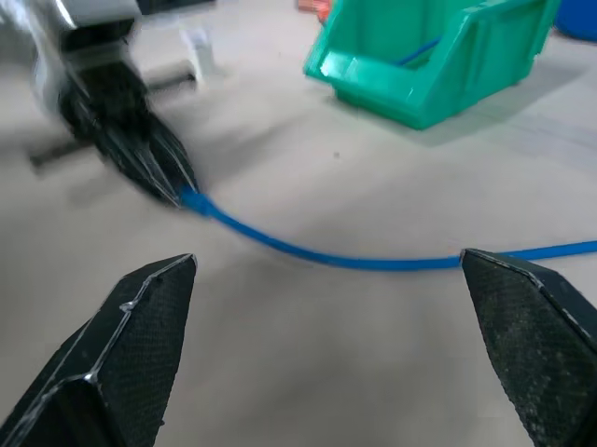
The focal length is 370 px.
**Question:** Tell me: the spot at (409, 194) or the spot at (423, 73), which is nearer the camera?
**Answer:** The spot at (409, 194).

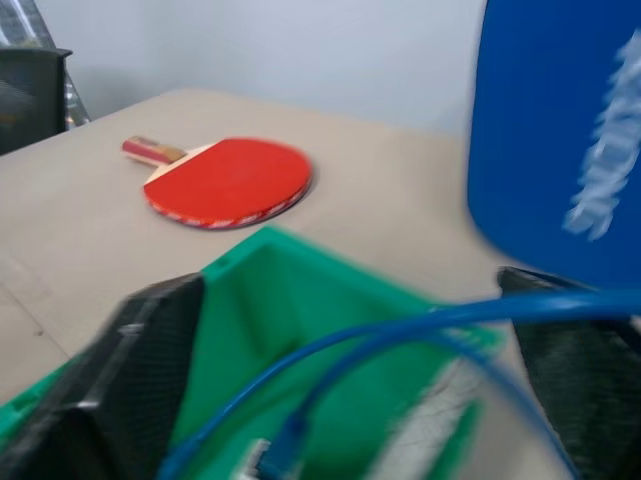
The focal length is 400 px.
**Question:** Tell me: the spot at (282, 206) or the spot at (537, 358), which is nearer the camera?
**Answer:** The spot at (537, 358).

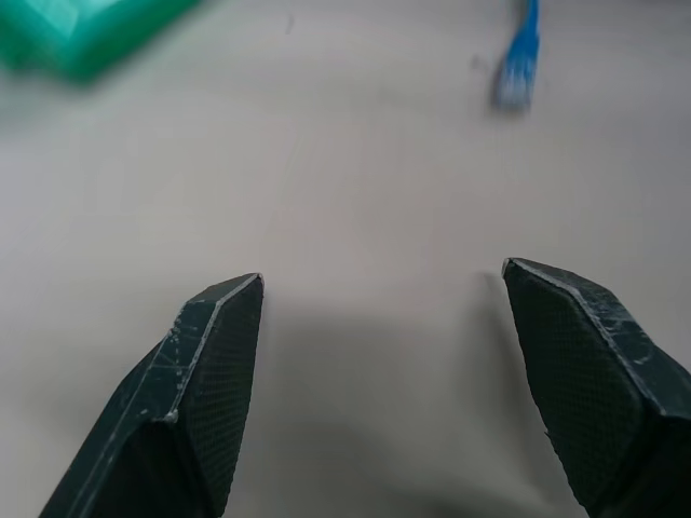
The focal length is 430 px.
**Question:** Tell me: the spot at (517, 367) or the spot at (621, 466), which is nearer the camera?
**Answer:** The spot at (621, 466).

